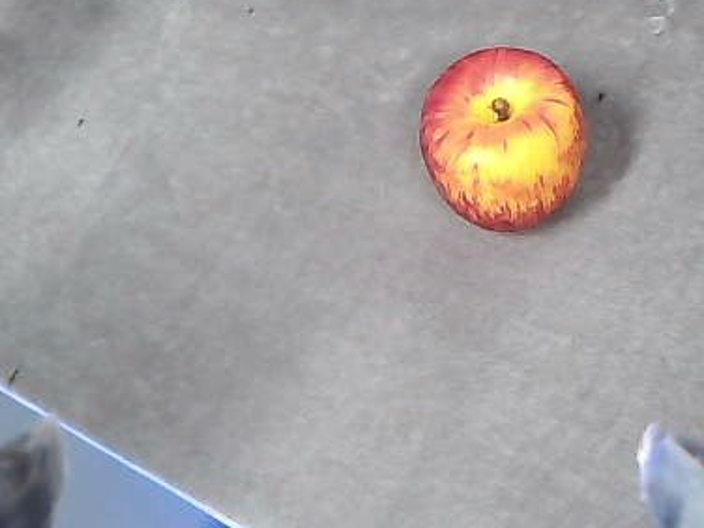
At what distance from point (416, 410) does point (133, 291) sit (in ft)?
0.553

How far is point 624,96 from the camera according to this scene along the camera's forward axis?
1.319ft

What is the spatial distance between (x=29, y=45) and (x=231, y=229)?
22.4 cm

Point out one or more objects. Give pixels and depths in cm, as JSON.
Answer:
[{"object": "grey table", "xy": [214, 212], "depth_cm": 44.8}]

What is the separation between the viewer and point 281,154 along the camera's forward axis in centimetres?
45.0

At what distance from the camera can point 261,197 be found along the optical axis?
1.453ft

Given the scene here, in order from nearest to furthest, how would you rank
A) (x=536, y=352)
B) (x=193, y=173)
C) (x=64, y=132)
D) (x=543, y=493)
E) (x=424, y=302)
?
(x=543, y=493) < (x=536, y=352) < (x=424, y=302) < (x=193, y=173) < (x=64, y=132)

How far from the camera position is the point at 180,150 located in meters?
0.474

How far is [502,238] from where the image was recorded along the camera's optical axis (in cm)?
39.1

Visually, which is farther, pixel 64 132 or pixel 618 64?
pixel 64 132

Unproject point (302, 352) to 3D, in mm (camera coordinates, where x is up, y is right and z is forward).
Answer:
(-42, -24, 398)

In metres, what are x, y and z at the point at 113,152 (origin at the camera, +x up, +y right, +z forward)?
(0.064, -0.137, 0.490)

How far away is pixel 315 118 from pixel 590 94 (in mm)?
142

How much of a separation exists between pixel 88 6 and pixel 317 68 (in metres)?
0.183

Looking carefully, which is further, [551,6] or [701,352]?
[551,6]

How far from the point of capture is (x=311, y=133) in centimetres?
44.9

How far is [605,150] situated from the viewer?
0.393m

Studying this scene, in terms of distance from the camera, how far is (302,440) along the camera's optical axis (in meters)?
0.380
